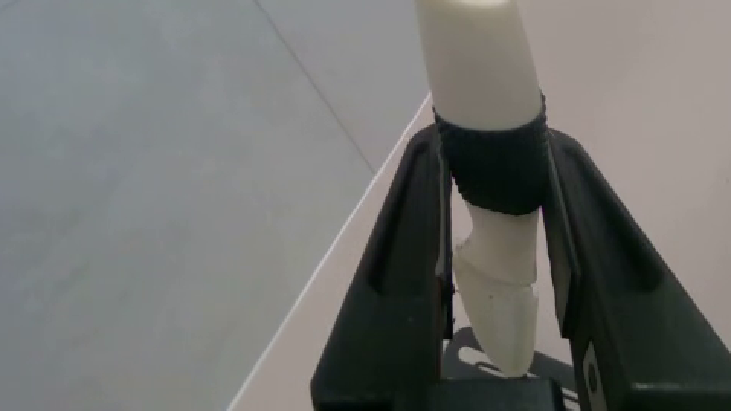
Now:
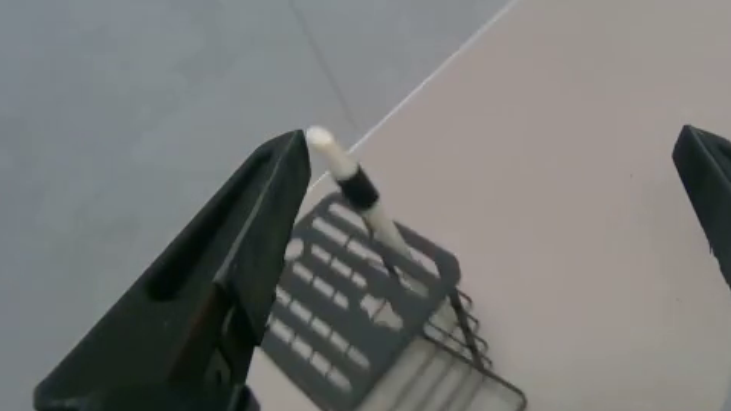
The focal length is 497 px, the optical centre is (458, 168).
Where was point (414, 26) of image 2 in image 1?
[412, 32]
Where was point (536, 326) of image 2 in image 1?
hidden
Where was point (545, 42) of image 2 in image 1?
[559, 24]
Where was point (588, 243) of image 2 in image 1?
[717, 283]
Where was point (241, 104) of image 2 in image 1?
[236, 176]
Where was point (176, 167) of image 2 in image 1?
[170, 279]
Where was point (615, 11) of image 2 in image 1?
out of view
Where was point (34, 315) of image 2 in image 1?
out of view
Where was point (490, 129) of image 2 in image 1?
hidden
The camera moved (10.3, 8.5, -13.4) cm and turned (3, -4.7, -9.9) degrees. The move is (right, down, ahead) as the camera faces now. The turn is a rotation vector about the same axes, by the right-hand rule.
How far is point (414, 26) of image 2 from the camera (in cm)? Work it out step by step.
In image 1: (412, 32)
Lens distortion: small
Corrected for the turn = (412, 32) rotated by (-3, 4.7, 9.9) degrees = (474, 57)
Shift in x = 474 - 414 = 60 px
Pixels from centre = 474 - 458 = 16 px
Depth = (focal length * move right - pixels from centre * move ahead) / shift = (497 * 10.3 - 16 * (-13.4)) / 60 = (5119.1 - (-214.4)) / 60 = 5333.5 / 60 = 88.9 cm
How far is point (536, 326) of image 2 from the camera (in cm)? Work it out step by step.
In image 1: hidden, so can't triangulate
Estimated depth ≈ 49.3 cm
